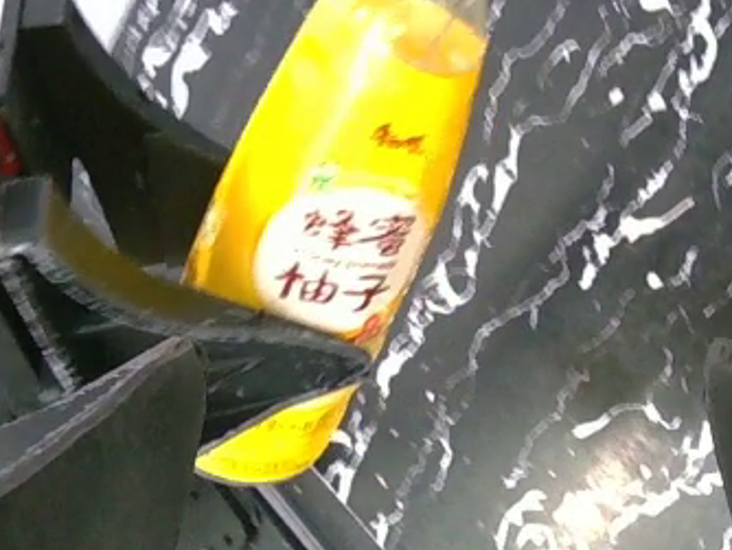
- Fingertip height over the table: 238 mm
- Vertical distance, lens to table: 362 mm
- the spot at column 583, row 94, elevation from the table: 0 mm
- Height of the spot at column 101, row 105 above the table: 221 mm
